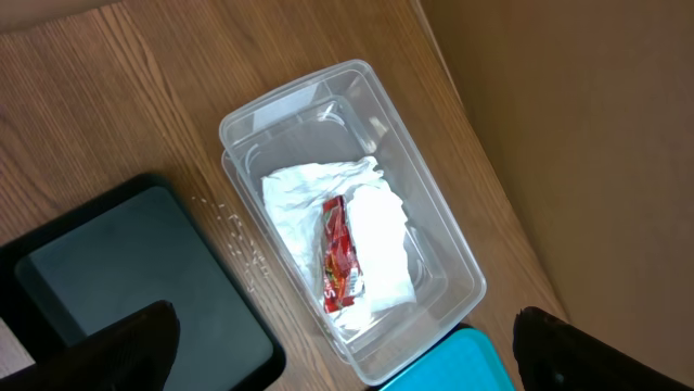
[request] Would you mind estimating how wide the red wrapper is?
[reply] 37 millimetres.
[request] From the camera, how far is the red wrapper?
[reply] 410 millimetres.
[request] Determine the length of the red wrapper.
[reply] 130 millimetres.
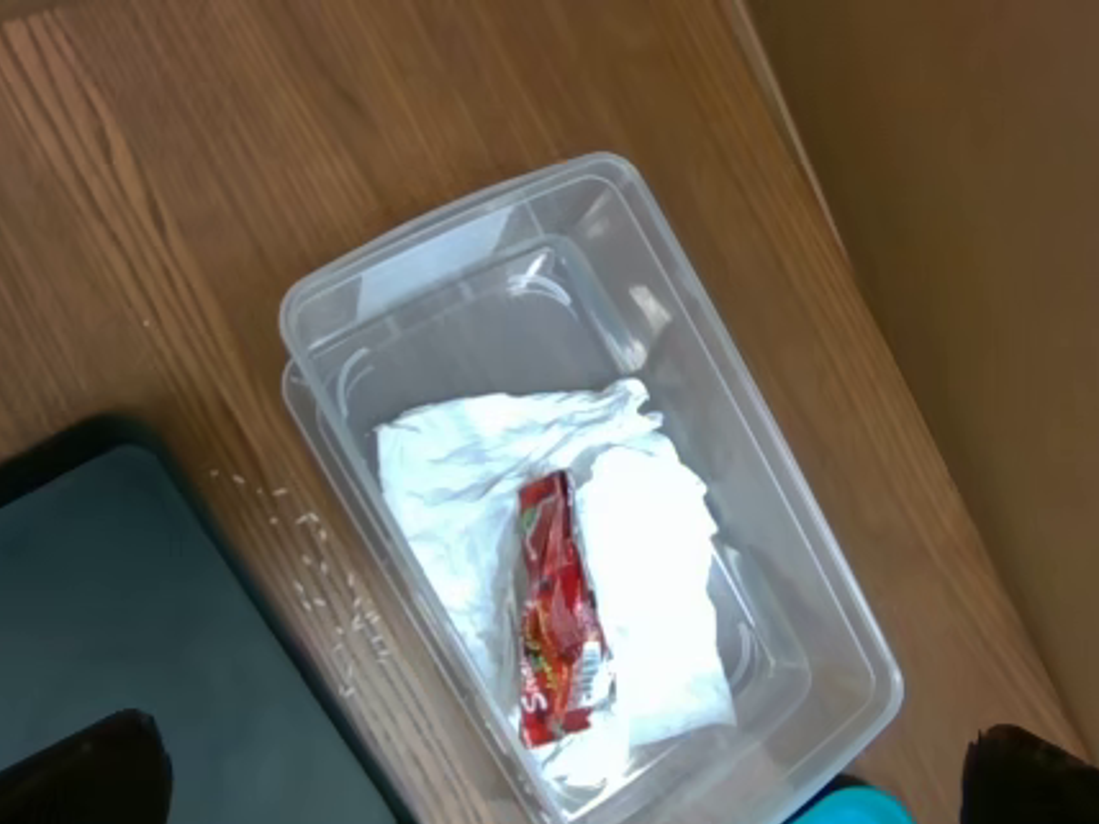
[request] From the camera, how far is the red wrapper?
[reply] 413 millimetres.
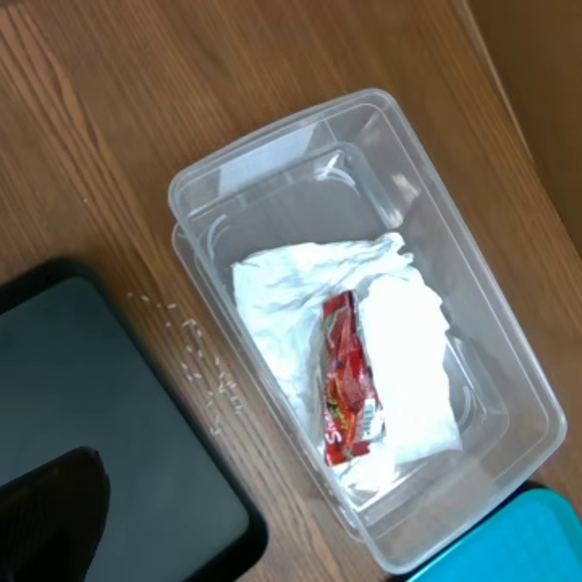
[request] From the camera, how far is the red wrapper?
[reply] 410 millimetres.
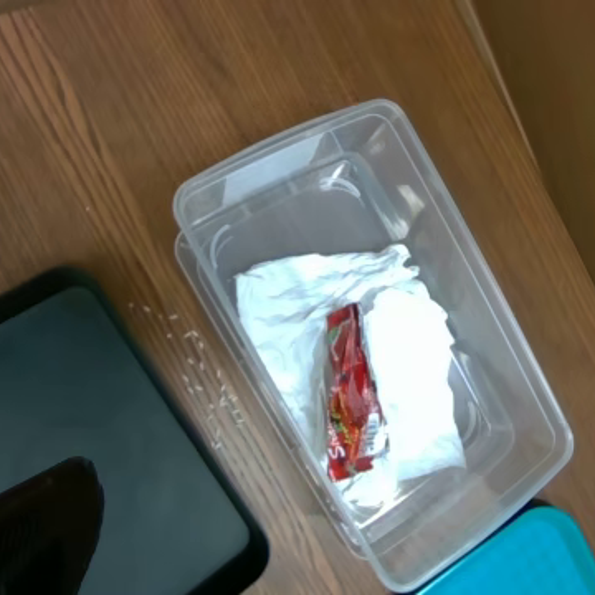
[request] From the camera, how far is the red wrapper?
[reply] 412 millimetres.
